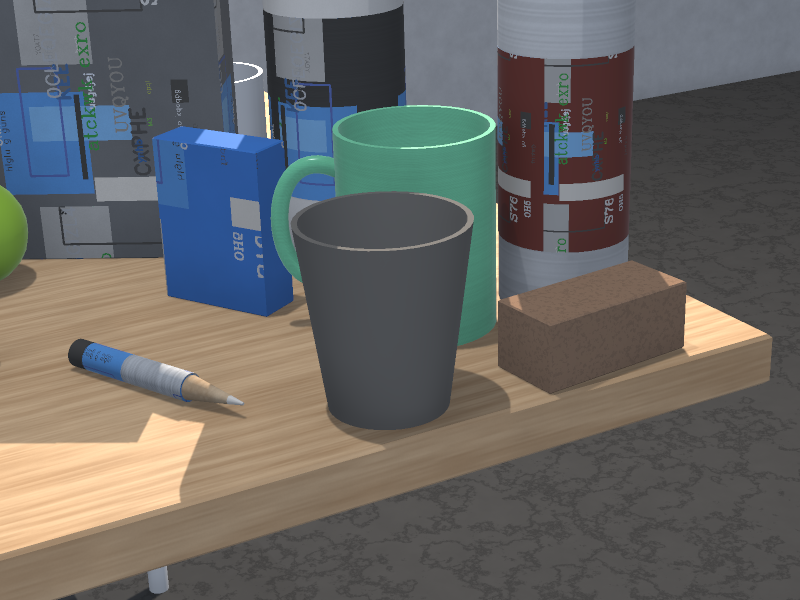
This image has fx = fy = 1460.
> What's the depth to the spot at <477, 374>?
It's roughly 77.0 centimeters from the lens.
> What's the depth to the box located at <590, 325>?
It's roughly 74.7 centimeters from the lens.
> What's the depth to the marker located at <146, 373>?
It's roughly 75.5 centimeters from the lens.
> What's the depth to the spot at <235, 32>?
It's roughly 387.8 centimeters from the lens.
> What's the depth to the spot at <445, 596>?
It's roughly 207.8 centimeters from the lens.
> What's the depth to the cup located at <385, 302>?
It's roughly 67.8 centimeters from the lens.
